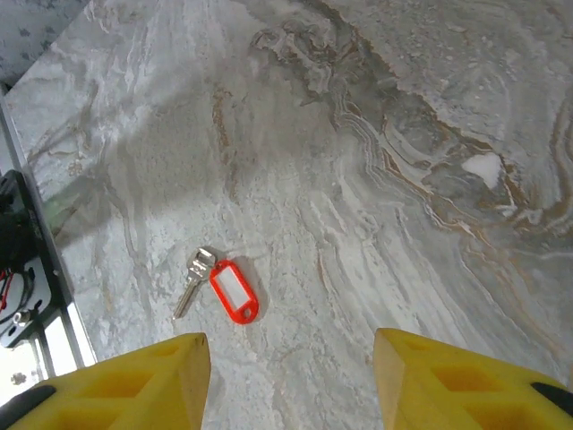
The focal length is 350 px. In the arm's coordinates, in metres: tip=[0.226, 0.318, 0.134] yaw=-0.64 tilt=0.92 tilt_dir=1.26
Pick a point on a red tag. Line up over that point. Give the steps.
Red tag: pixel (231, 287)
Spot straight below the gripper: (374, 355)
Gap right in the image: about -0.091 m
Gap up in the image: about 0.046 m
Image right, in the arm's axes = (cos(yaw), sin(yaw)) = (cos(-0.64), sin(-0.64)) = (0.802, -0.597)
Image up, in the arm's axes = (-sin(yaw), cos(yaw)) = (0.597, 0.802)
Move = gap right * image right + gap up * image up = -0.091 * (0.802, -0.597) + 0.046 * (0.597, 0.802) = (-0.046, 0.091) m
Target = tip + move = (0.226, 0.318) + (-0.046, 0.091) = (0.180, 0.409) m
Distance to move = sqrt((-0.046)^2 + 0.091^2) = 0.102 m
Lined up to begin with (within 0.02 m)? 0.102 >= 0.02, so no
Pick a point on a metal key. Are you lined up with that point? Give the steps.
Metal key: pixel (200, 264)
Spot straight below the gripper: (374, 355)
Gap right in the image: about -0.119 m
Gap up in the image: about 0.065 m
Image right, in the arm's axes = (cos(yaw), sin(yaw)) = (cos(-0.64), sin(-0.64)) = (0.802, -0.597)
Image up, in the arm's axes = (-sin(yaw), cos(yaw)) = (0.597, 0.802)
Move = gap right * image right + gap up * image up = -0.119 * (0.802, -0.597) + 0.065 * (0.597, 0.802) = (-0.057, 0.123) m
Target = tip + move = (0.226, 0.318) + (-0.057, 0.123) = (0.169, 0.441) m
Distance to move = sqrt((-0.057)^2 + 0.123^2) = 0.136 m
Lined up (within 0.02 m)? 0.136 >= 0.02, so no
